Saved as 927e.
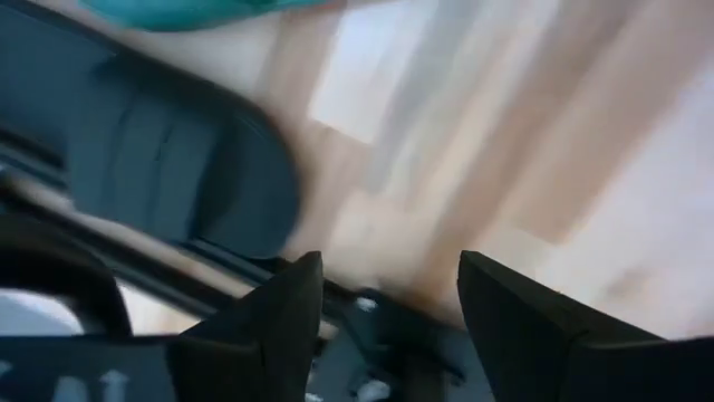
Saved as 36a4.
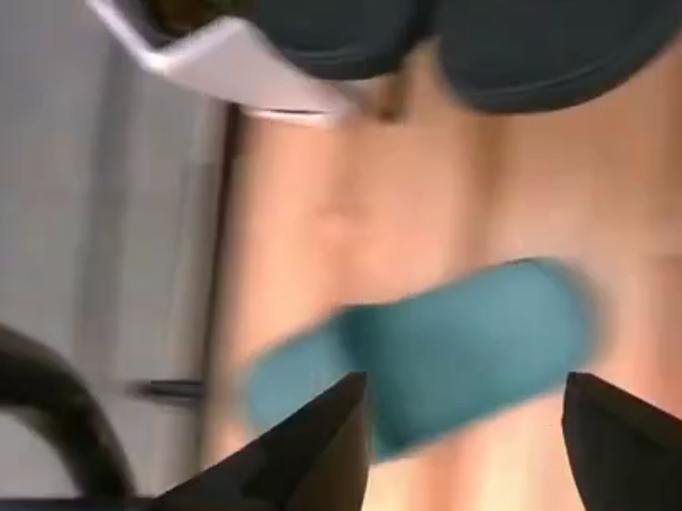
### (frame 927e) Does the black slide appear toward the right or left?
left

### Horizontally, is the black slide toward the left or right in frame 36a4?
right

